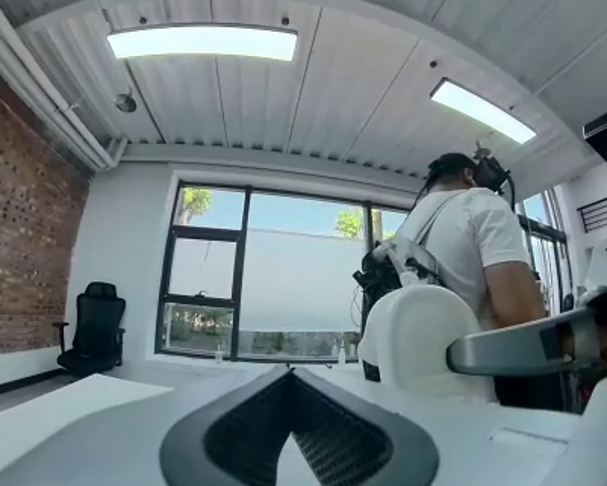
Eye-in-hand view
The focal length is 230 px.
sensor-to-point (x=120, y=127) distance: 2.04 m
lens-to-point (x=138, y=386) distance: 0.59 m
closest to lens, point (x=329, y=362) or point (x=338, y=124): Point (x=338, y=124)
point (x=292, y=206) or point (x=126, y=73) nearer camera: Point (x=126, y=73)
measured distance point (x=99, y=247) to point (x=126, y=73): 1.85 m
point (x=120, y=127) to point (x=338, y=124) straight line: 2.44 m
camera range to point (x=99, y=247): 2.05 m
